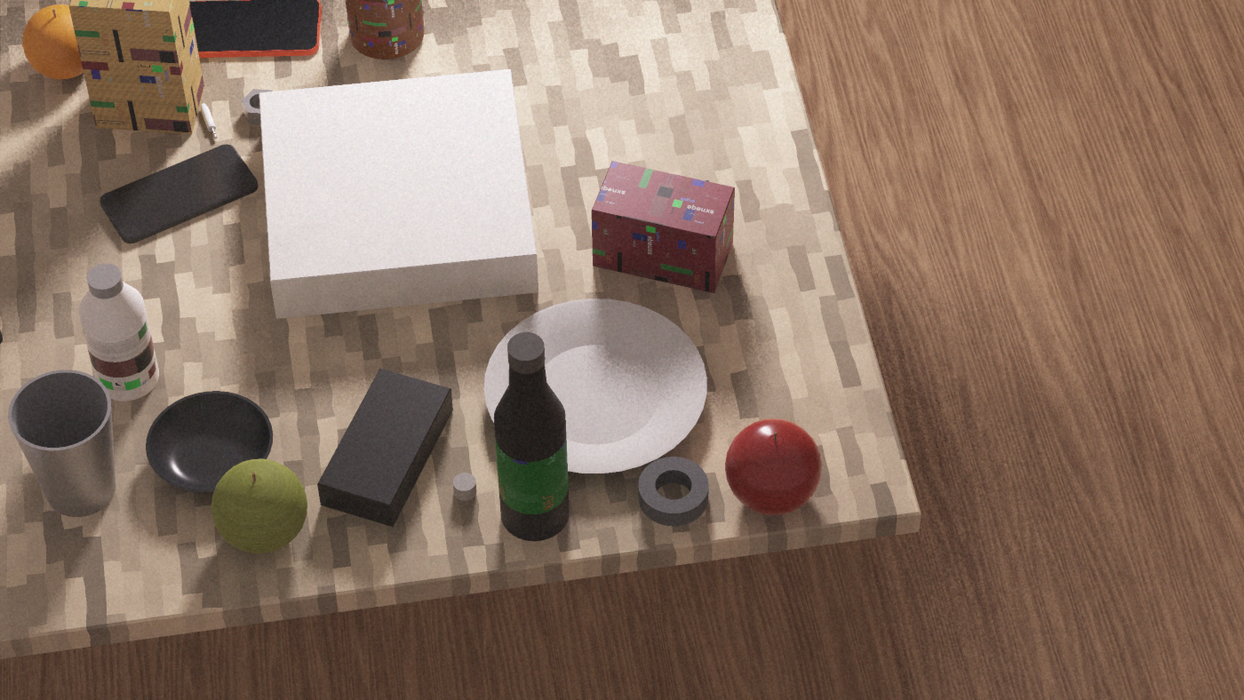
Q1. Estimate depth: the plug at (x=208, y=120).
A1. Roughly 271 cm.

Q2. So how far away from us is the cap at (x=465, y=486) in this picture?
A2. Roughly 242 cm.

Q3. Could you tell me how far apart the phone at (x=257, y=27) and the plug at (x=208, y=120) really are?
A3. Roughly 13 cm.

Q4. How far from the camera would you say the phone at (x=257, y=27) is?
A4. Roughly 279 cm.

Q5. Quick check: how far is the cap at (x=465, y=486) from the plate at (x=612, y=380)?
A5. Roughly 18 cm.

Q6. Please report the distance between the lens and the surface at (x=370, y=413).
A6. Roughly 245 cm.

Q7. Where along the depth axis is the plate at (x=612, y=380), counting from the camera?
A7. Roughly 251 cm.

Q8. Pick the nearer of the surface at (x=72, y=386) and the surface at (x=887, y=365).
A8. The surface at (x=72, y=386).

